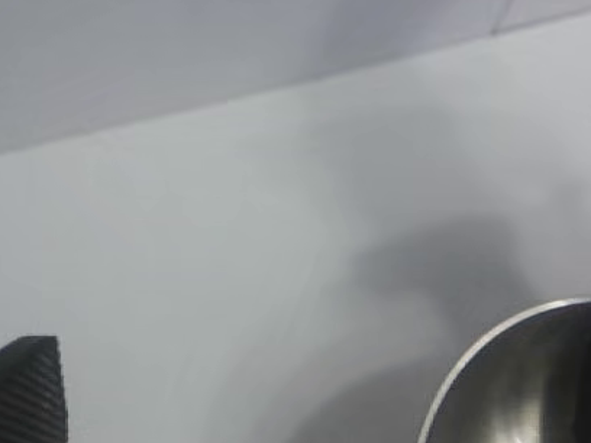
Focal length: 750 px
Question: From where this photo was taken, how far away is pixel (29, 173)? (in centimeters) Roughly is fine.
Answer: 47

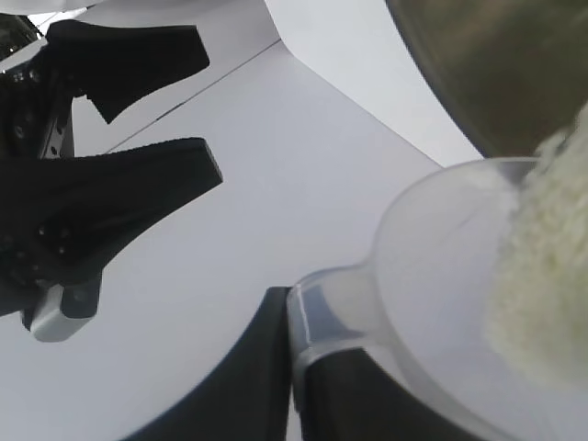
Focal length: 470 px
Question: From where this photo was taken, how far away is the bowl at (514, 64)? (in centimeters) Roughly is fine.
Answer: 17

